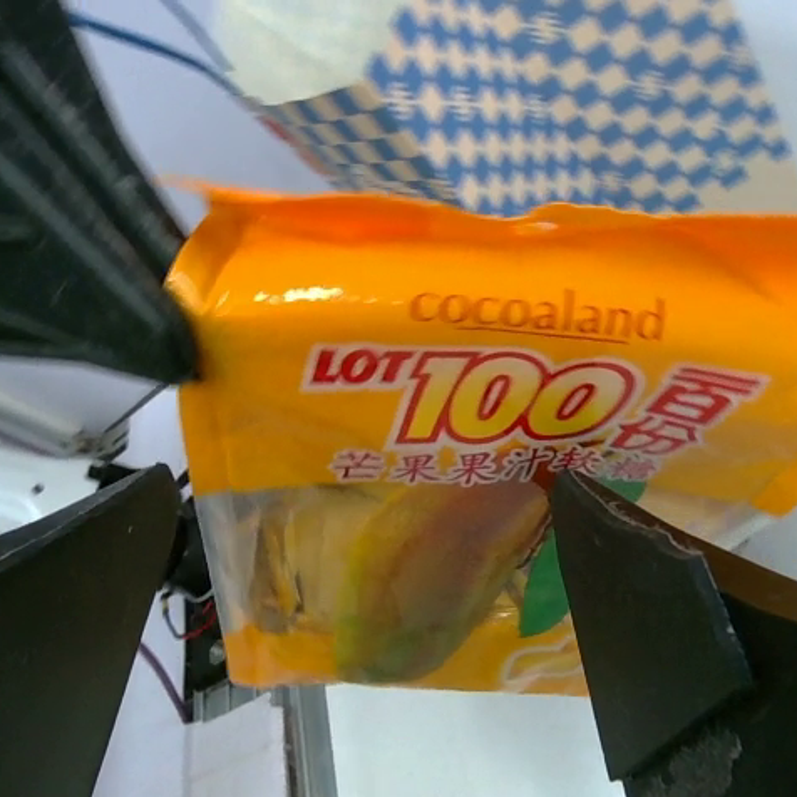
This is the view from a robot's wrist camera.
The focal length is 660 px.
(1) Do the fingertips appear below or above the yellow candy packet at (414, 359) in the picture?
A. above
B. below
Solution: B
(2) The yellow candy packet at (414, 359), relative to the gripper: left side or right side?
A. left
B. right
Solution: B
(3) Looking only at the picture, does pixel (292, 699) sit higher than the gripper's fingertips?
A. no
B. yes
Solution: A
